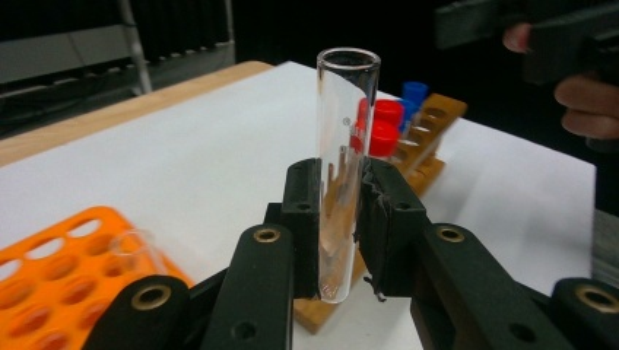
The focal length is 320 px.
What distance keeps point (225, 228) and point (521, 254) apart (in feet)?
0.86

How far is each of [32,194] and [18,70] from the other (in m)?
1.48

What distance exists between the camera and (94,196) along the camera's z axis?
29.7 cm

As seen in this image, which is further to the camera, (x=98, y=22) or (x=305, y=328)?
(x=98, y=22)

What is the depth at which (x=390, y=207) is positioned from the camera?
0.07 m

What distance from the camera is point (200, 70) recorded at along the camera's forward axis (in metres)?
2.15

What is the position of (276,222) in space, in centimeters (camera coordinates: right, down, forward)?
(-0.9, 1.2, 8.4)

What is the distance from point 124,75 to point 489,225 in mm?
2273

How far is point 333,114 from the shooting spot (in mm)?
69

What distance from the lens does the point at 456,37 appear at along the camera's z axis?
211 mm

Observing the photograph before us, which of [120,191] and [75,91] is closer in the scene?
[120,191]

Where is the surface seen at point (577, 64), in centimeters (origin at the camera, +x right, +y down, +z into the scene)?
(11.0, -4.5, 12.9)

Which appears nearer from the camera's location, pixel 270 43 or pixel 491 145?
pixel 491 145

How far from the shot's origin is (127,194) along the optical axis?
11.87 inches

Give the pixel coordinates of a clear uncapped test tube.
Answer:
[346, 137]

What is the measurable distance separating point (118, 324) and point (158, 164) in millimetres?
320

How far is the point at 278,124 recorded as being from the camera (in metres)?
0.42

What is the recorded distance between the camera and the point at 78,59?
1.47 m
